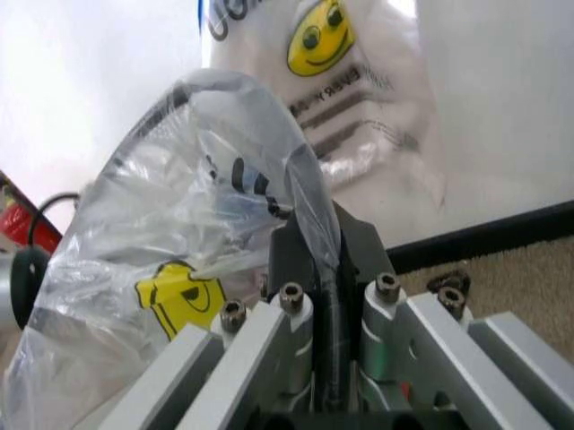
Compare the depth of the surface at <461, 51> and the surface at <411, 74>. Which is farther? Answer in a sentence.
Looking at the surface at <461, 51> and the surface at <411, 74>, the one further back is the surface at <461, 51>.
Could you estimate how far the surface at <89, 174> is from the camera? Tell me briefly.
The surface at <89, 174> sits 63.0 centimetres from the camera.
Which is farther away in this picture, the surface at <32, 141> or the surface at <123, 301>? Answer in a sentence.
As for the surface at <32, 141> and the surface at <123, 301>, the farther away is the surface at <32, 141>.
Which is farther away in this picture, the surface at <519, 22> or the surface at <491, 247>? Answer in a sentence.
Between the surface at <491, 247> and the surface at <519, 22>, the one that lies farther from the camera is the surface at <491, 247>.
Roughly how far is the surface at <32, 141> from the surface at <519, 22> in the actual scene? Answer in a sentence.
The distance of the surface at <32, 141> from the surface at <519, 22> is about 85.8 centimetres.
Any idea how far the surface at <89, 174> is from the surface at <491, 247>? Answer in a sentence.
The actual distance between the surface at <89, 174> and the surface at <491, 247> is close to 79.3 centimetres.
